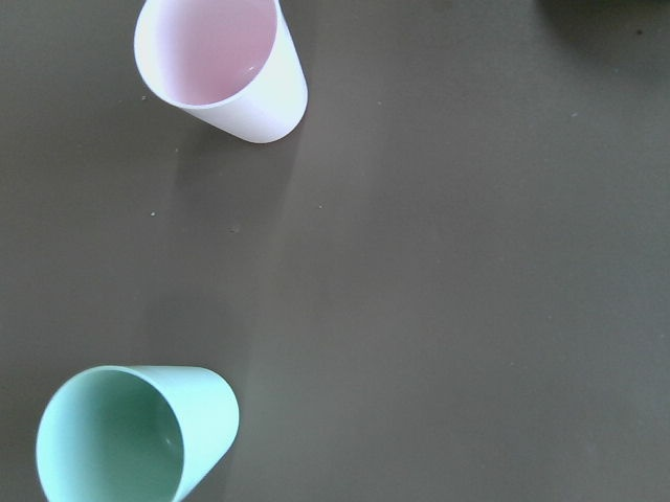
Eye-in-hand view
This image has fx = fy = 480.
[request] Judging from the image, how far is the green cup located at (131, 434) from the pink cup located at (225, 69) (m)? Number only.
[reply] 0.223
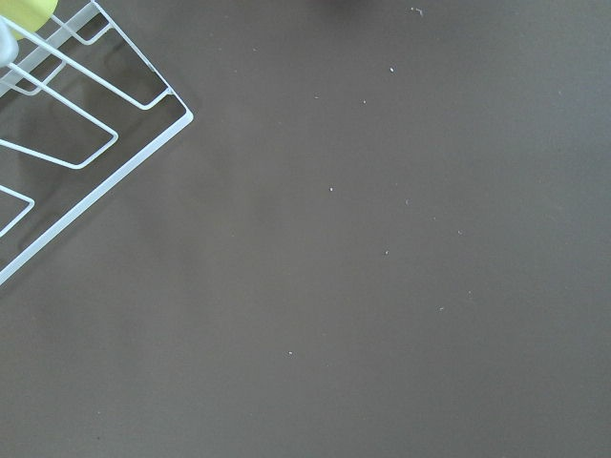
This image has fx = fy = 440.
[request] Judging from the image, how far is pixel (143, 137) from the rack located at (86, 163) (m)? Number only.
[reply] 0.051
